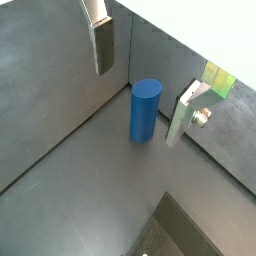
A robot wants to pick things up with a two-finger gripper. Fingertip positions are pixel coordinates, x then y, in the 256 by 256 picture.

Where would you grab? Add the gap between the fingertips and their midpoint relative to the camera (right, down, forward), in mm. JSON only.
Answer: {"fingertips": [[125, 103], [164, 110]], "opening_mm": 72, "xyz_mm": [37, -31, 290]}

